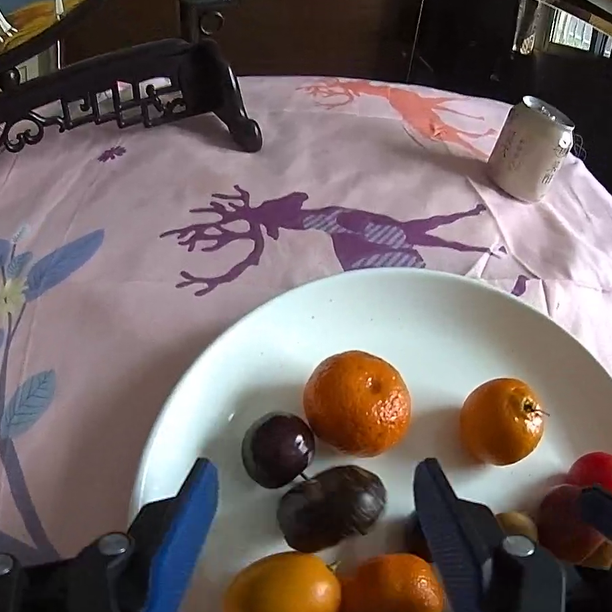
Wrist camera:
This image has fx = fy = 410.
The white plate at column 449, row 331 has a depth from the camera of 21.2 centimetres.
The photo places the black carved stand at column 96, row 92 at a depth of 25.8 centimetres.
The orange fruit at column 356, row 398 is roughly 4.6 centimetres across.
